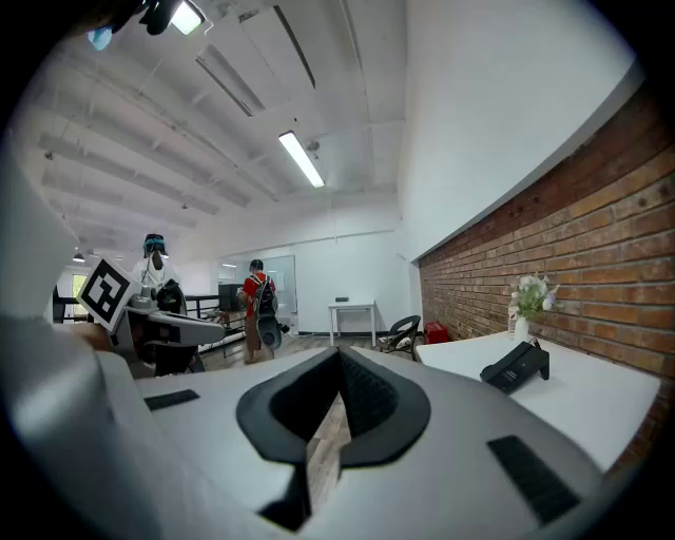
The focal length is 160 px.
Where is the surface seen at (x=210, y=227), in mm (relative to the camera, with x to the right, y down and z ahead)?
(-4402, -1422, 4491)

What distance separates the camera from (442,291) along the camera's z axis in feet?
5.689

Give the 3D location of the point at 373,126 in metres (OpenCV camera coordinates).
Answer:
(0.457, -1.867, 1.640)

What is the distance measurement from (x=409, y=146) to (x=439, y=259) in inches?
60.93

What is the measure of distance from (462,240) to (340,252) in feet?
8.015

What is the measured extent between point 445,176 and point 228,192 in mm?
4399

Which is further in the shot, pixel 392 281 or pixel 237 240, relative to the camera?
pixel 237 240

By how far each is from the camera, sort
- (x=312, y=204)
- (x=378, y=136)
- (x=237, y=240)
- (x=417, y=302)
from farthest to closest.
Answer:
(x=237, y=240) > (x=312, y=204) > (x=417, y=302) > (x=378, y=136)

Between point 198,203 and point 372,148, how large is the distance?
461.8cm

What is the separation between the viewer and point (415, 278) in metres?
2.850

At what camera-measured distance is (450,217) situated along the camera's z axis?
43.03 inches

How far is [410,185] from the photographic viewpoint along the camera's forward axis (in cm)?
206.5

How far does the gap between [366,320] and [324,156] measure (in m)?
3.159

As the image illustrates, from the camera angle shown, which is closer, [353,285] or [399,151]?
[399,151]

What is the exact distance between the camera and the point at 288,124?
1.728m

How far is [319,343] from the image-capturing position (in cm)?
290.2

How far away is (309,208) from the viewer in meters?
3.640

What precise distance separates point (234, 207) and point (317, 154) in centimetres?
329.3

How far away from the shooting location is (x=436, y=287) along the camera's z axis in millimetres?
1954

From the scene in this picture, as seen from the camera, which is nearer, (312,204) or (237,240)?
(312,204)

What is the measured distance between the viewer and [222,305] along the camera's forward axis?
2556 mm

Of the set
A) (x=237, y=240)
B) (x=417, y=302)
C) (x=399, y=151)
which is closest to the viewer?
(x=399, y=151)

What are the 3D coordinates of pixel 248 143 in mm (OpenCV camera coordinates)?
(-1461, -2017, 1970)
